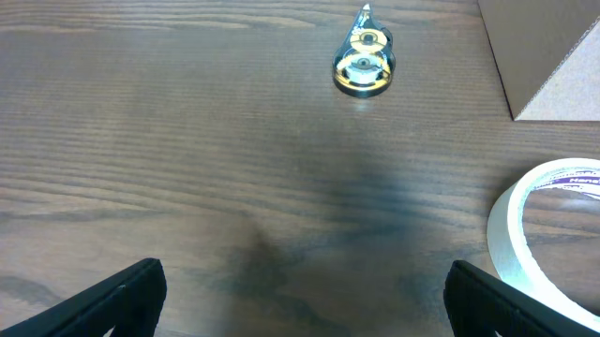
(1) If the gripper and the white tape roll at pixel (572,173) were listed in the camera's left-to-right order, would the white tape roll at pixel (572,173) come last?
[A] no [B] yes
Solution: B
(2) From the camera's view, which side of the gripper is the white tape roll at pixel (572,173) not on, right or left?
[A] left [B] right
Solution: A
